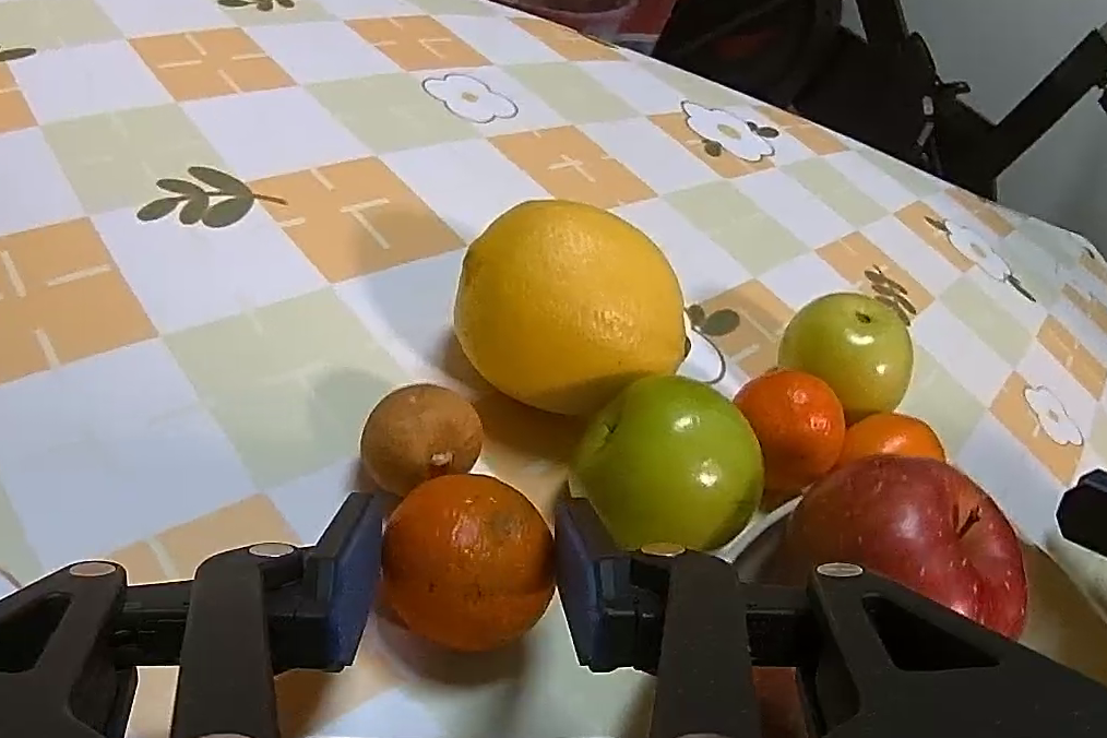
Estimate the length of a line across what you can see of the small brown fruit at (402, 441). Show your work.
Actual span: about 3.0 cm
Edge pixels: (360, 457), (478, 413)
Apparent span = sqrt((478 - 360)^2 + (457 - 413)^2) = 126 px
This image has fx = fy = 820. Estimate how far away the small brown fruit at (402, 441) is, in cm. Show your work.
Depth = focal length * actual span / apparent span = 820 * 3.0 / 126 = 19.5 cm
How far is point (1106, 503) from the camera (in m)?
0.192
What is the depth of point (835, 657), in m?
0.076
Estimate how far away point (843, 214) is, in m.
0.401
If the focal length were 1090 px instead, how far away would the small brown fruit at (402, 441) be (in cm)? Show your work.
Depth = focal length * actual span / apparent span = 1090 * 3.0 / 126 = 26.0 cm
